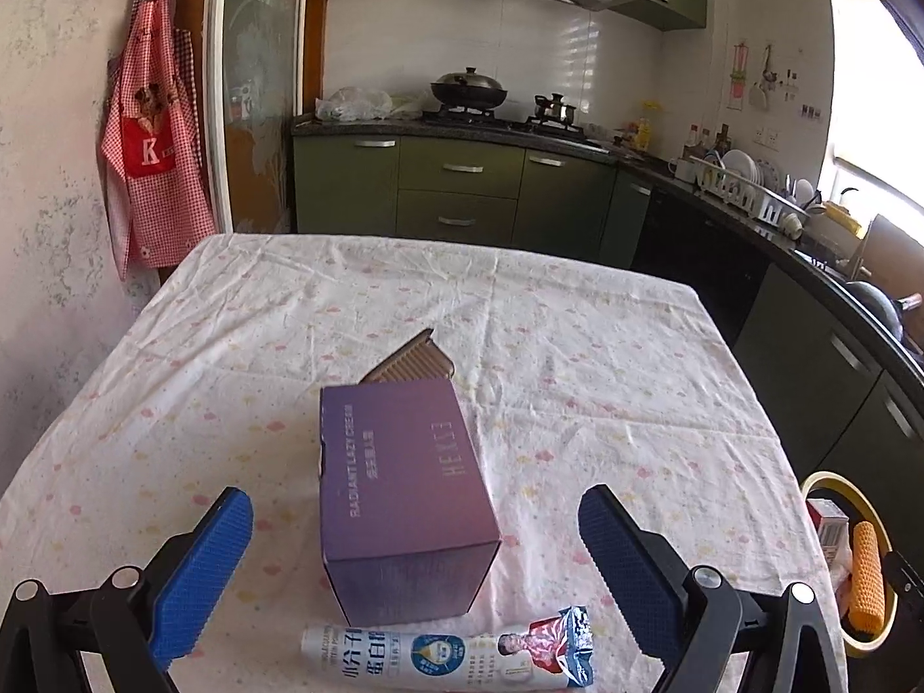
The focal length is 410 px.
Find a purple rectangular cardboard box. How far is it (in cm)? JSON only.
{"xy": [408, 528], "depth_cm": 11.6}
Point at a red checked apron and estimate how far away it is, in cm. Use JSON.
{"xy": [149, 146], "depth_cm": 71.2}
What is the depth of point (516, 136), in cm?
127.3
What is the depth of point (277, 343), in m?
0.315
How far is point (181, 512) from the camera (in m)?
0.190
